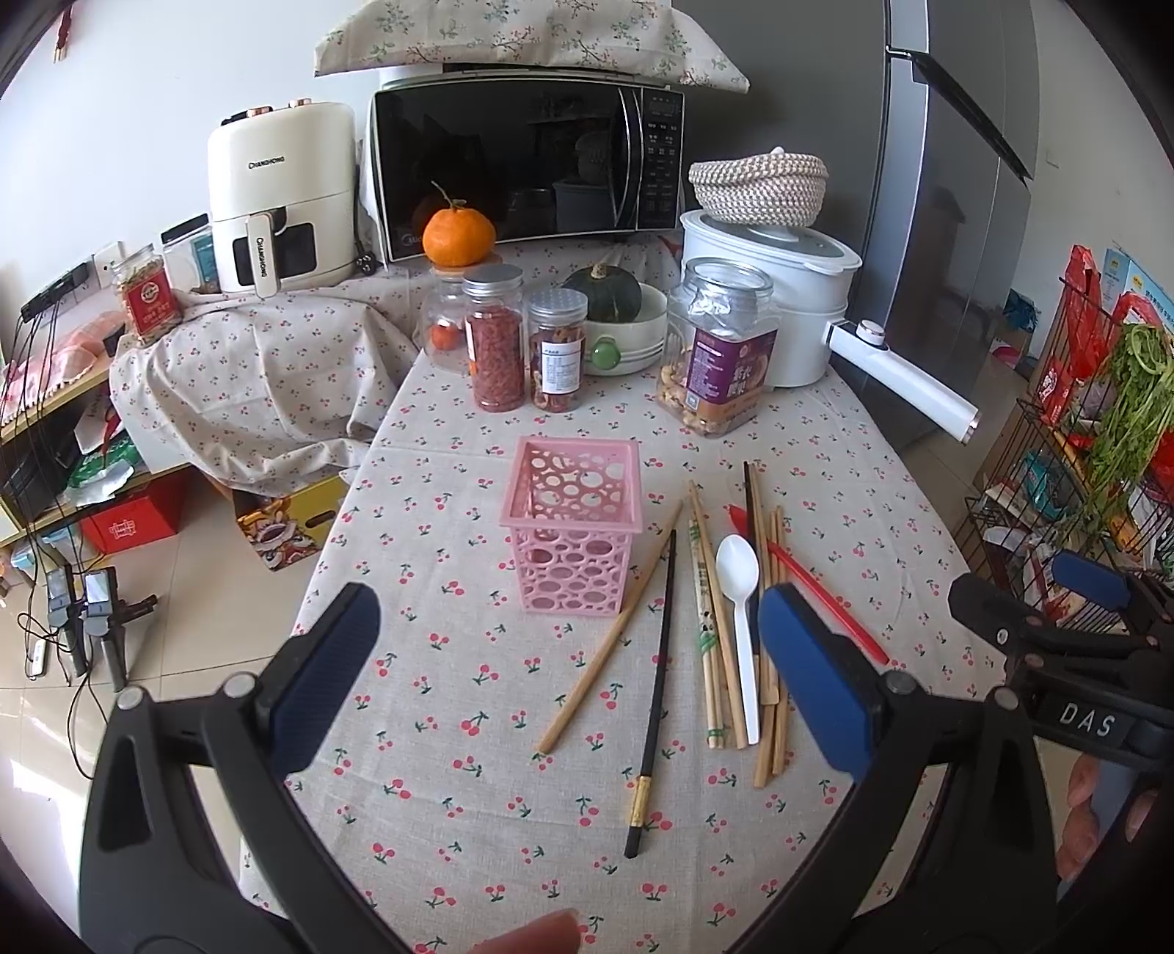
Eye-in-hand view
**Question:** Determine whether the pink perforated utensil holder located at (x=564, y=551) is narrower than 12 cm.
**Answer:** yes

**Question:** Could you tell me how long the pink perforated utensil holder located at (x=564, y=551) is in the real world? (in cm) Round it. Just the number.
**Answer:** 12

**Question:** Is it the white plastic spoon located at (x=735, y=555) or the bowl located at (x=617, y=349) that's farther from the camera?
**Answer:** bowl

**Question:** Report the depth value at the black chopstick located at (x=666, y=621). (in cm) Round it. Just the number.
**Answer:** 29

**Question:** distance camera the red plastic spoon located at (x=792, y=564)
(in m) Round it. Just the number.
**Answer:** 0.32

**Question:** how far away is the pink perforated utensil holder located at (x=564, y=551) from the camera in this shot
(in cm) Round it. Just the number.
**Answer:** 25

